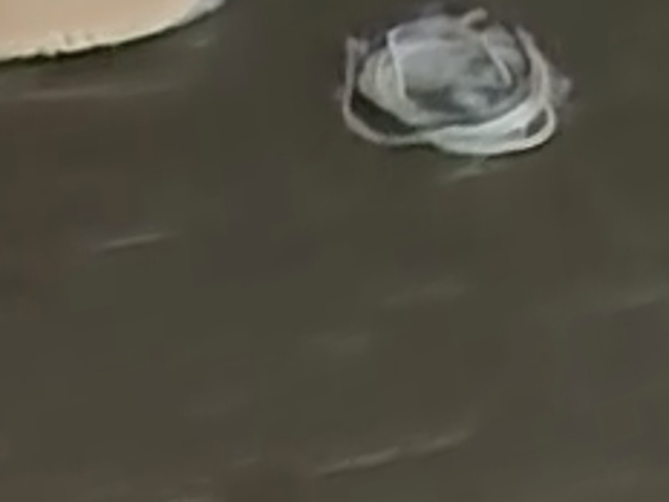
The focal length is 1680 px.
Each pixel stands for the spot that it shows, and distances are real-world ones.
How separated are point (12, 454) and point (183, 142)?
0.386 ft

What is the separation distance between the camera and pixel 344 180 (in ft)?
1.625

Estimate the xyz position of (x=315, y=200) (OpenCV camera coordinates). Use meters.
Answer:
(-0.005, -0.015, 0.487)

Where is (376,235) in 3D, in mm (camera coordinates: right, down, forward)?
(12, -5, 479)

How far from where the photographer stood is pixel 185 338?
1.460 ft

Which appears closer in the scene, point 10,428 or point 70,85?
point 10,428

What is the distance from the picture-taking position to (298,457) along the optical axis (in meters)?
0.421

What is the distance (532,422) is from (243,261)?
0.092 meters

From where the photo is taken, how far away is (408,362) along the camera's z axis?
0.445 metres

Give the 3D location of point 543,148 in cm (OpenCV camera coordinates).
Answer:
(6.3, -3.1, 50.4)

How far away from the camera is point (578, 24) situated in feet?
1.777

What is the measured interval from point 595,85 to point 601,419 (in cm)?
13.3

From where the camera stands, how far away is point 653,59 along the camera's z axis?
53.6 centimetres

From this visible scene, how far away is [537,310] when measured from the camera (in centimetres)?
46.1

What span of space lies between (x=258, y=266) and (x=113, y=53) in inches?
3.99

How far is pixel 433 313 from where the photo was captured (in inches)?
18.13

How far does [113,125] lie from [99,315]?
75 millimetres

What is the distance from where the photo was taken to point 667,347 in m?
0.452

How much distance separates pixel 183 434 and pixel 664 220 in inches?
6.21

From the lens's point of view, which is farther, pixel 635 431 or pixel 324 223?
pixel 324 223
